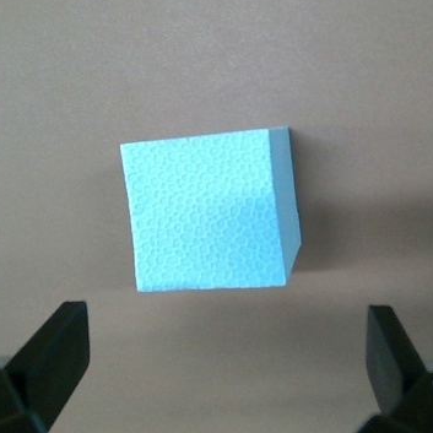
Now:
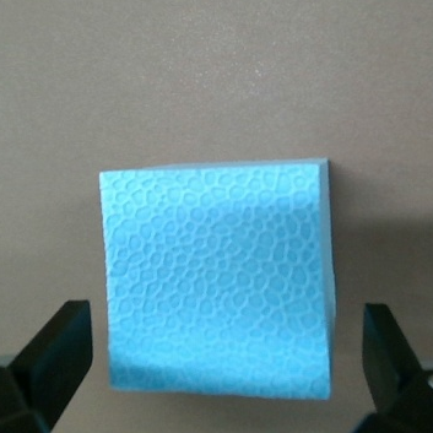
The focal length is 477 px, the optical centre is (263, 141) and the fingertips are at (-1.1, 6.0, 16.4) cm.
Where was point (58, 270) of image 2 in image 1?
[89, 226]
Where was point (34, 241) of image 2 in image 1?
[70, 205]
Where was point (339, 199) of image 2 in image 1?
[299, 157]
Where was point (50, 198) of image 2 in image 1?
[80, 169]
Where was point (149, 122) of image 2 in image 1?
[151, 107]
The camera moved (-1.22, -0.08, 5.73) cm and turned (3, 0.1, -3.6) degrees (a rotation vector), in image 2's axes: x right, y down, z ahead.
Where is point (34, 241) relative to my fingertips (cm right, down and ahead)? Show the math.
In image 1: (70, 205)
Lens distortion: small
With the camera's turn undone = (70, 205) rotated by (-3, -0.1, 3.6) degrees = (63, 218)
Disparity in x = 63 − 34 = 29 px
Pixels from centre = 63 − 263 = -200 px
Depth = (focal length × move right − pixels from centre × move ahead) / disparity = (477 × (-1.22) − (-200) × 5.73) / 29 = (-581.94 − (-1146)) / 29 = 564.06 / 29 = 19.5 cm
Right of the camera = (x − centre x) × depth / focal length = (34 − 263) × 19.5 / 477 = -9.4 cm
Down from the camera = (y − centre y) × depth / focal length = (241 − 141) × 19.5 / 477 = 4.1 cm
Offset = (right, down, depth) − fingertips = (-9.4, 4.1, 19.5) − (-1.1, 6.0, 16.4) = (-8.3, -1.9, 3.1) cm
Between the fingers? no
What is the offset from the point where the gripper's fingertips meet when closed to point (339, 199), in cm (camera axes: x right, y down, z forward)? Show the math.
In image 1: (299, 157)
Lens distortion: small
With the camera's turn undone = (299, 157) rotated by (-3, -0.1, 3.6) degrees = (296, 184)
Disparity in x = 296 − 339 = -43 px
Pixels from centre = 296 − 263 = 33 px
Depth = (focal length × move right − pixels from centre × move ahead) / disparity = (477 × (-1.22) − 33 × 5.73) / (-43) = (-581.94 − 189.09) / (-43) = -771.03 / (-43) = 17.9 cm
Right of the camera = (x − centre x) × depth / focal length = (339 − 263) × 17.9 / 477 = 2.9 cm
Down from the camera = (y − centre y) × depth / focal length = (199 − 141) × 17.9 / 477 = 2.2 cm
Offset = (right, down, depth) − fingertips = (2.9, 2.2, 17.9) − (-1.1, 6.0, 16.4) = (4.0, -3.8, 1.5) cm
Between the fingers? no
